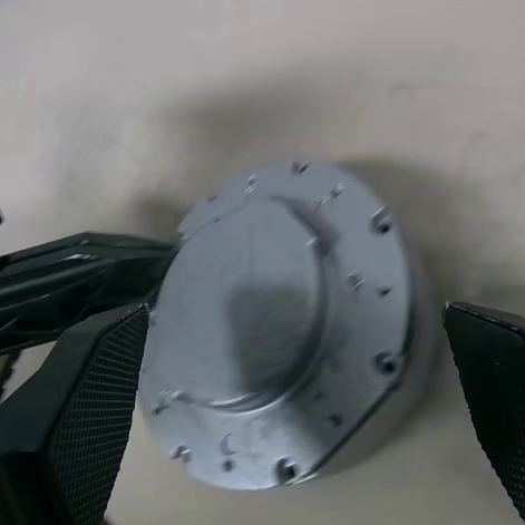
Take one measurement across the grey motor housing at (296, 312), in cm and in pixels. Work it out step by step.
Real size ≈ 8.5 cm
Edge pixels: (266, 487), (322, 163)
Apparent size = √((322 - 266)² + (487 - 163)²) = 329 px
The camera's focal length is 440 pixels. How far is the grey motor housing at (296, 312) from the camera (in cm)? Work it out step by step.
Depth = focal length × real size / apparent size = 440 × 8.5 / 329 = 11.4 cm
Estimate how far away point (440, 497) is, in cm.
10.8
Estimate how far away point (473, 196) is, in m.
0.124
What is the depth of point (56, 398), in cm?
6.2
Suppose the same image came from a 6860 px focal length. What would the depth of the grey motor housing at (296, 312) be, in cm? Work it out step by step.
Depth = focal length × real size / apparent size = 6860 × 8.5 / 329 = 177.2 cm
